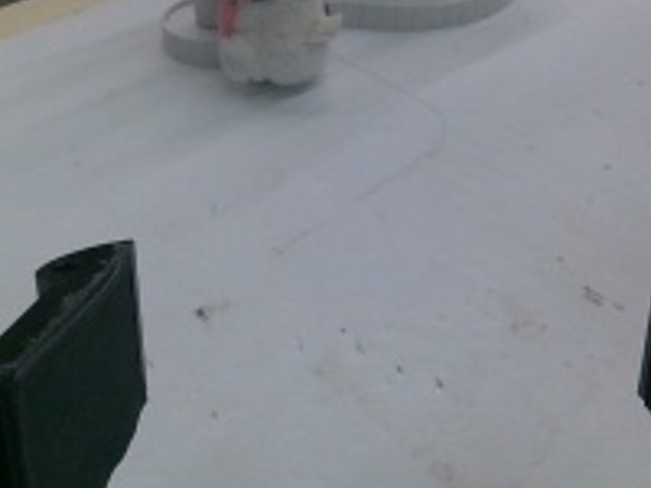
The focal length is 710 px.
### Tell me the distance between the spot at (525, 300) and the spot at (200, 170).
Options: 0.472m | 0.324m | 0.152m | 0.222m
0.152m

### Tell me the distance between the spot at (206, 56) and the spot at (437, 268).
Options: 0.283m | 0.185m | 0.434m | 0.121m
0.185m

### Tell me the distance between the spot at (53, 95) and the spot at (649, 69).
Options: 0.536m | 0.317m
0.317m

